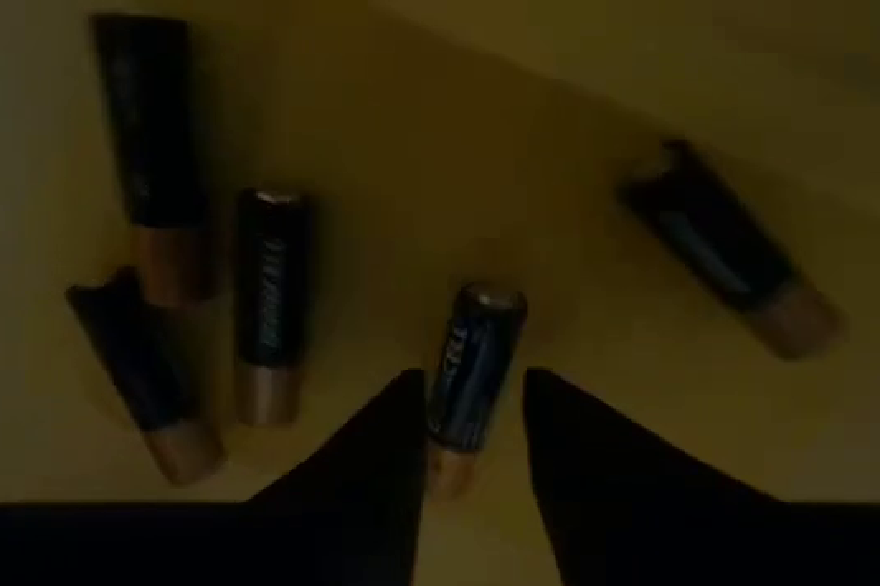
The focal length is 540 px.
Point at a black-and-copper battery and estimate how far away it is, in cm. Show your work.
Pixel: (468, 383)
Opposite edges: (436, 380), (496, 400)
Size in pixels = √((496 − 436)² + (400 − 380)²) = 63 px
Physical size ≈ 1.3 cm
Depth = focal length × physical size / size in pixels = 540 × 1.3 / 63 = 11.1 cm
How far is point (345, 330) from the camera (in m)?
0.11
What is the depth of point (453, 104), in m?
0.09
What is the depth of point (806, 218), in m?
0.10
